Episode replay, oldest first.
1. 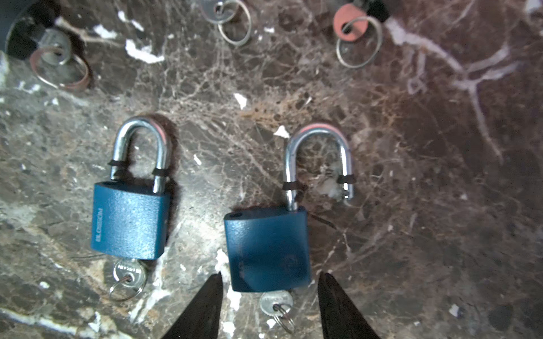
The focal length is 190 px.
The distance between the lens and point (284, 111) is 106mm.
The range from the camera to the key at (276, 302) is 119mm.
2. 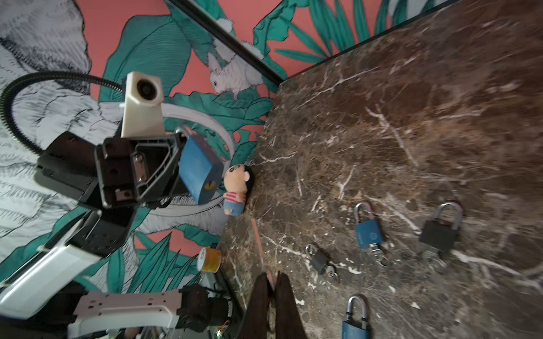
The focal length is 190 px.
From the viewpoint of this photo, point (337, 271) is 333mm away.
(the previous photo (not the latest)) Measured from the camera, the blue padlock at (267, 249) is 97mm away.
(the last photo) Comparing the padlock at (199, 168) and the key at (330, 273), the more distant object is the key.
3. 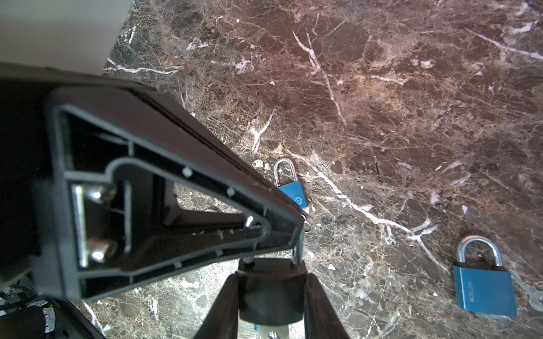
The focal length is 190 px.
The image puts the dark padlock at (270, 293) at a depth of 83mm.
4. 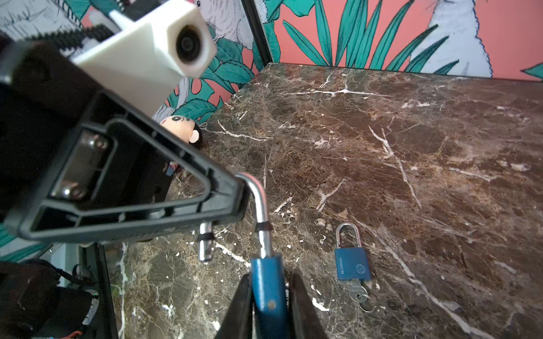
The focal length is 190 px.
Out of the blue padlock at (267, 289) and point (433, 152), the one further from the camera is point (433, 152).
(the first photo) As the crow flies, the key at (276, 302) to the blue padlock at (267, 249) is 45mm.
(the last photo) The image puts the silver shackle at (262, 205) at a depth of 83mm.
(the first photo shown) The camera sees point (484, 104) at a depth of 104mm.
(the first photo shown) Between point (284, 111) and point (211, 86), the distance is 42mm.
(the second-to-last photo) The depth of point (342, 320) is 228mm.
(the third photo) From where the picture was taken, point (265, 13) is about 321mm away.
